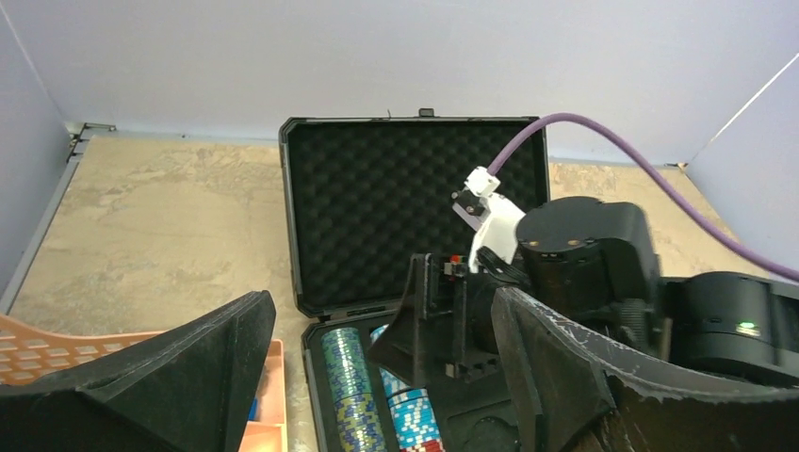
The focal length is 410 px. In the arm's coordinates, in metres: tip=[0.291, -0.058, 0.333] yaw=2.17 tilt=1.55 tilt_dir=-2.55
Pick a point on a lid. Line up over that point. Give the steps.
Lid: at (375, 171)
Where the gripper would land: below the image
Gap right in the image: about 0.012 m
Gap up in the image: about 0.275 m
Image right, in the arm's axes = (cos(yaw), sin(yaw)) = (cos(2.17), sin(2.17)) = (-0.564, 0.826)
Image up, in the arm's axes = (-sin(yaw), cos(yaw)) = (-0.826, -0.564)
Move = gap right * image right + gap up * image up = 0.012 * (-0.564, 0.826) + 0.275 * (-0.826, -0.564) = (-0.234, -0.145) m
Target = tip + move = (0.291, -0.058) + (-0.234, -0.145) = (0.057, -0.203) m
Length of the move = sqrt((-0.234)^2 + (-0.145)^2) = 0.275 m
Already lined up (within 0.02 m)? 0.275 >= 0.02, so no
